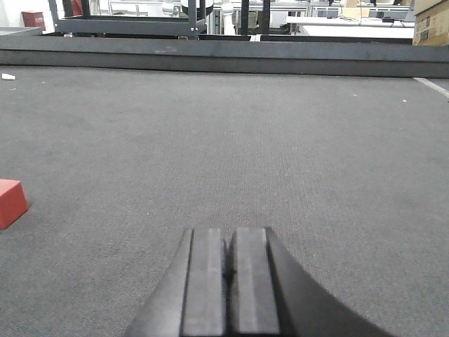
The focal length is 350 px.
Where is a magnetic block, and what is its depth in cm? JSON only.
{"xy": [12, 201], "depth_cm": 34.3}
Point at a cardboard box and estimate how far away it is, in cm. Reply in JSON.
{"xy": [432, 21], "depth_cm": 92.3}
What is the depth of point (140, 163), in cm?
46.2
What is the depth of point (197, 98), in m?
0.72
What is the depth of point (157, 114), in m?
0.64
